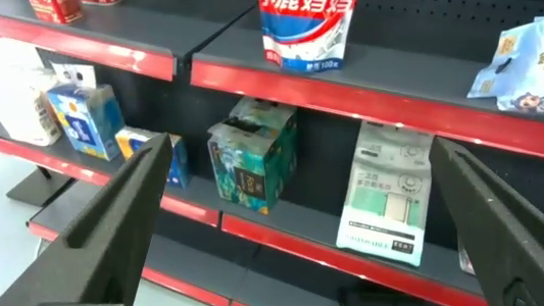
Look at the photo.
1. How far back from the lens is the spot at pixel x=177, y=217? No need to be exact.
approximately 114 cm
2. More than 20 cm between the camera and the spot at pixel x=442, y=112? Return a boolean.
true
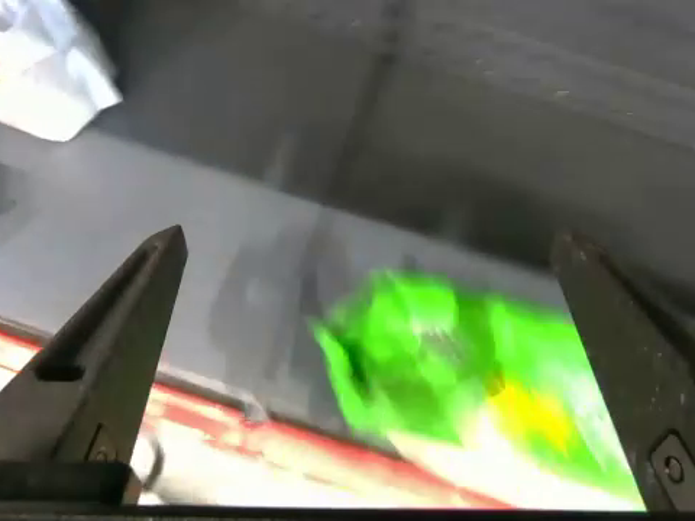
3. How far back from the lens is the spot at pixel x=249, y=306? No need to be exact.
approximately 30 cm
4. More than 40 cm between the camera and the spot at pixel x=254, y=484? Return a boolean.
false
